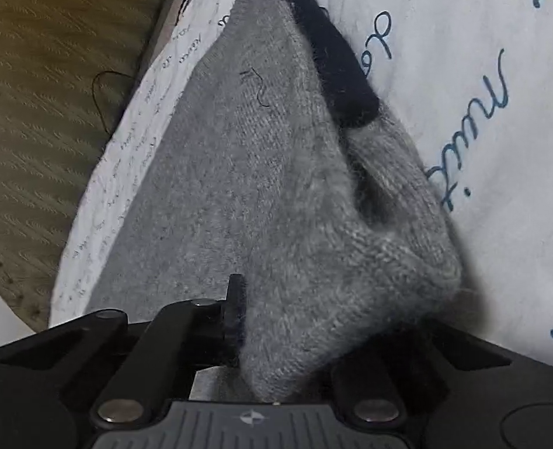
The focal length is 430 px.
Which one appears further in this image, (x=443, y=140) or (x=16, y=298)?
(x=16, y=298)

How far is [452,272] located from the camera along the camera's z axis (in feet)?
0.27

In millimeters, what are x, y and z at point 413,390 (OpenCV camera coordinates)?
(25, 30, 72)

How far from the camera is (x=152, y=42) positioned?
1.01 meters

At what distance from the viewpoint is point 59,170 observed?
0.94 m

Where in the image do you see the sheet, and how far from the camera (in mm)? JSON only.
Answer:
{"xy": [546, 83], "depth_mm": 80}

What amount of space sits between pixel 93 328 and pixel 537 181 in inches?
3.89

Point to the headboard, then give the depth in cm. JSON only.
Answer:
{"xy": [38, 24], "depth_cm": 88.6}

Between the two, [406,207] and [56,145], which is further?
[56,145]

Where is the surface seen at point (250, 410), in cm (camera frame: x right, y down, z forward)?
(-0.4, 2.8, 6.1)

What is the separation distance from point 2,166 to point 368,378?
105.7 cm

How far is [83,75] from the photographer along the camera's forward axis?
957mm

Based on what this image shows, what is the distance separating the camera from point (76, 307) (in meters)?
0.58

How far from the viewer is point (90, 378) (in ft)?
0.23

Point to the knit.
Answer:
(243, 171)

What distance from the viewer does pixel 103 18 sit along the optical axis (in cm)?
96.9

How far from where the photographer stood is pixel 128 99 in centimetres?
101.5

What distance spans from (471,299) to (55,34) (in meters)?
1.12

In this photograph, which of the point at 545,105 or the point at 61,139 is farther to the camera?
the point at 61,139

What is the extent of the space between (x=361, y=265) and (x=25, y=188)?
1028 millimetres
